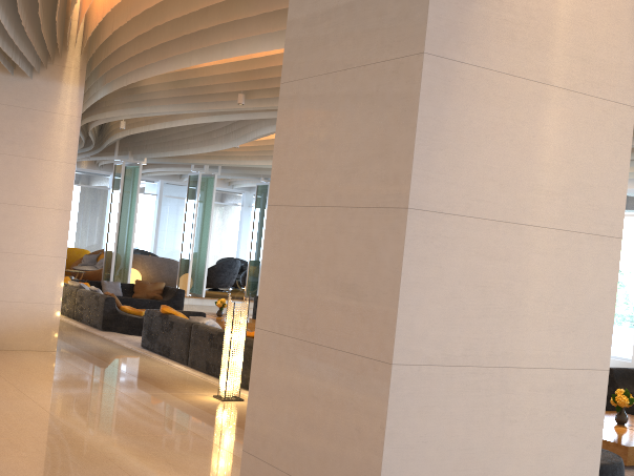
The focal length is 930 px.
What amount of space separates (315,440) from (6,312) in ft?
29.8

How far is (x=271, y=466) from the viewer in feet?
14.7

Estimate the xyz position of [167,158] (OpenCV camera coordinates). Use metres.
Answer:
(-3.66, -1.96, 23.29)

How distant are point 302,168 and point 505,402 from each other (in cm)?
146

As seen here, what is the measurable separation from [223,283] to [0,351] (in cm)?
1587

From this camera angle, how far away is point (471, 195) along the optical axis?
3854 mm

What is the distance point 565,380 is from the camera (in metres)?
4.16

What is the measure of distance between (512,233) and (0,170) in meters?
9.60

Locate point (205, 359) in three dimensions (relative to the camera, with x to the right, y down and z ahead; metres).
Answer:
(-1.38, 1.52, 11.72)

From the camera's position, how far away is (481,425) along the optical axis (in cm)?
392

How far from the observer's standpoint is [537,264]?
13.3ft

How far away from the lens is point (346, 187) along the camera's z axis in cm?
412

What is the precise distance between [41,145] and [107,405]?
4.64 meters

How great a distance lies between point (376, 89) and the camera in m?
3.99

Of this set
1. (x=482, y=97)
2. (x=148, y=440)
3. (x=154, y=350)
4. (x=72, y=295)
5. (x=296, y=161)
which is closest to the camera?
(x=482, y=97)

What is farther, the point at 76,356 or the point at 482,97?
the point at 76,356

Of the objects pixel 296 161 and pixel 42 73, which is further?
pixel 42 73

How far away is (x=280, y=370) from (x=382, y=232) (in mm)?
1027

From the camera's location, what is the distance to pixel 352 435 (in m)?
3.89

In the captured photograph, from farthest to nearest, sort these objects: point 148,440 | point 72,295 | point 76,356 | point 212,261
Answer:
point 212,261
point 72,295
point 76,356
point 148,440

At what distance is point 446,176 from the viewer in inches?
149

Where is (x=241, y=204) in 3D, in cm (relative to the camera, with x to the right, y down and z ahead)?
(-260, -117, 3281)

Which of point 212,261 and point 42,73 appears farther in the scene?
point 212,261
